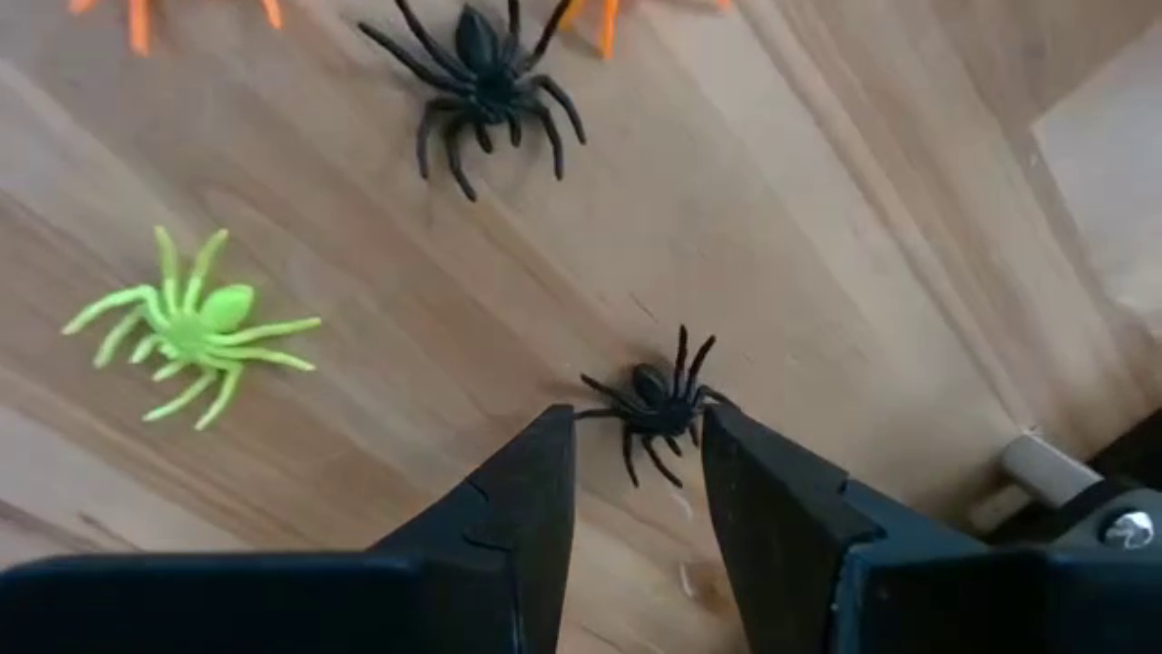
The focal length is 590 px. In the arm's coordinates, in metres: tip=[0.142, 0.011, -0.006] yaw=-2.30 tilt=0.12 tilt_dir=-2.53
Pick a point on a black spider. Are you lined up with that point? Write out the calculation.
Black spider: pixel (658, 404)
Going straight down, the gripper lands at: (638, 404)
Offset right in the image ~ 0.004 m
Offset up in the image ~ 0.000 m
Image right, in the arm's axes = (cos(yaw), sin(yaw)) = (cos(-2.30), sin(-2.30)) = (-0.666, -0.746)
Image up, in the arm's axes = (-sin(yaw), cos(yaw)) = (0.746, -0.666)
Move = offset right * image right + offset up * image up = 0.004 * (-0.666, -0.746) + 0.000 * (0.746, -0.666) = (-0.003, -0.003) m
New position = tip + move = (0.142, 0.011) + (-0.003, -0.003) = (0.139, 0.008) m
Distance to move = sqrt((-0.003)**2 + (-0.003)**2) = 0.004 m
Lined up (within 0.02 m)? 0.004 < 0.02, so yes
